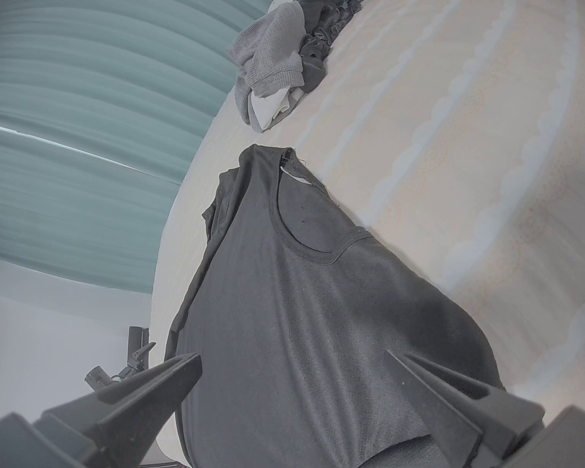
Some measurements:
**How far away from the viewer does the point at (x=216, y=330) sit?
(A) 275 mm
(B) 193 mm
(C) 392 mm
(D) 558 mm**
(A) 275 mm

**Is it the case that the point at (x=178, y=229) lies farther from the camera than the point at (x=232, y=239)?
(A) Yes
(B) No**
(A) Yes

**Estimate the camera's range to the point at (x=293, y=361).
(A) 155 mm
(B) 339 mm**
(A) 155 mm

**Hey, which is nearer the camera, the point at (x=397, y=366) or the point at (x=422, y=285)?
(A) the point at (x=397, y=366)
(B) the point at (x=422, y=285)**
(A) the point at (x=397, y=366)

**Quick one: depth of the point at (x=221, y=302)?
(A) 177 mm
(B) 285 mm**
(B) 285 mm

